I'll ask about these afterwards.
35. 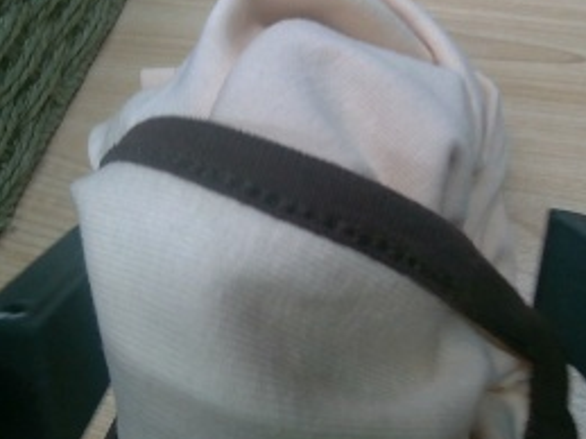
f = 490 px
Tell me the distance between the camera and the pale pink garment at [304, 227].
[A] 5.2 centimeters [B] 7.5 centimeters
[A]

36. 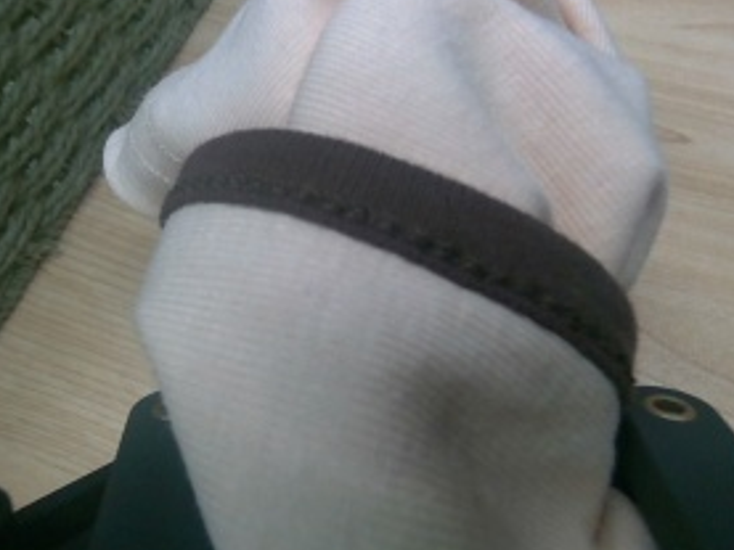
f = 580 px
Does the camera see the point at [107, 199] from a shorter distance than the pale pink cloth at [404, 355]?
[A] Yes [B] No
[B]

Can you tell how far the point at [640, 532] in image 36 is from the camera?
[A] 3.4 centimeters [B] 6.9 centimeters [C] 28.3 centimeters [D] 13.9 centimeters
[B]

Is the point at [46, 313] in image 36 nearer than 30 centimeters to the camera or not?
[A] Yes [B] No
[A]

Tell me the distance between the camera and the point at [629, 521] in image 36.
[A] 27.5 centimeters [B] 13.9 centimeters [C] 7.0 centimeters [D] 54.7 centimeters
[C]

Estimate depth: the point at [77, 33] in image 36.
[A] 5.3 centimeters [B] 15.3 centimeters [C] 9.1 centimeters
[B]

